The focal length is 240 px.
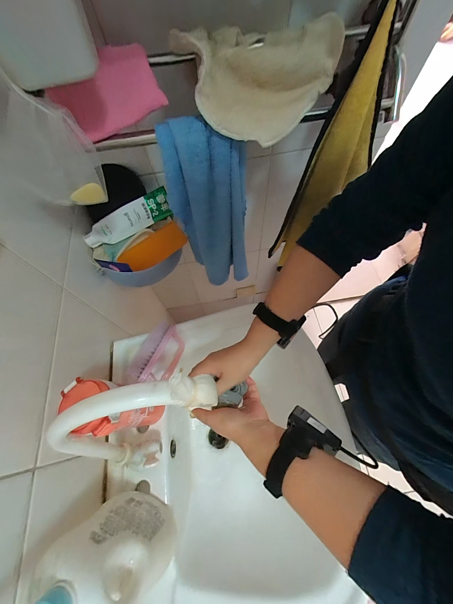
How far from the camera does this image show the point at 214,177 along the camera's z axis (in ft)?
1.17

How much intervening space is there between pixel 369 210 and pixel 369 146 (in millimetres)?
177

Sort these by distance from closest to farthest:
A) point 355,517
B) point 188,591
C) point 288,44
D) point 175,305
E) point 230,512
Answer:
point 355,517 → point 288,44 → point 188,591 → point 230,512 → point 175,305

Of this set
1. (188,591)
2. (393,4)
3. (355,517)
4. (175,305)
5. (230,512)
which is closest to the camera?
(355,517)

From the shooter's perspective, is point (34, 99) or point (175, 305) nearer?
point (34, 99)

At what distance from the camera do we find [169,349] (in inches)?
20.56

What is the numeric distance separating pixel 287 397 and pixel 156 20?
0.63 meters

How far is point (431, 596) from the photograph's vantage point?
0.529 ft

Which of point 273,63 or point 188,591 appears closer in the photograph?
point 273,63

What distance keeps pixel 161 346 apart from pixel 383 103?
0.52 meters

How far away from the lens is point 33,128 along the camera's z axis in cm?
24.5

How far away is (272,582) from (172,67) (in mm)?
747

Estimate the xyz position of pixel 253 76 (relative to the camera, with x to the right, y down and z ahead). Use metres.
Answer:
(0.034, -0.281, 0.297)

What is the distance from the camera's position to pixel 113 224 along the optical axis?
479mm

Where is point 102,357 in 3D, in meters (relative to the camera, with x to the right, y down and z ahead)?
(-0.264, 0.118, 0.507)

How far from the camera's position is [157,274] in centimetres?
53.0

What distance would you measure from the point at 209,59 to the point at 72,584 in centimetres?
56.3

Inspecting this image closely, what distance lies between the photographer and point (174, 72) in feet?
1.01

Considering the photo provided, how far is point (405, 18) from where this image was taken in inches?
11.51

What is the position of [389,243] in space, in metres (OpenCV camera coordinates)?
(0.204, -0.073, 0.299)

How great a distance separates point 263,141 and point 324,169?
118mm

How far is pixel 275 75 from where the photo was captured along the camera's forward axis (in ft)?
0.97
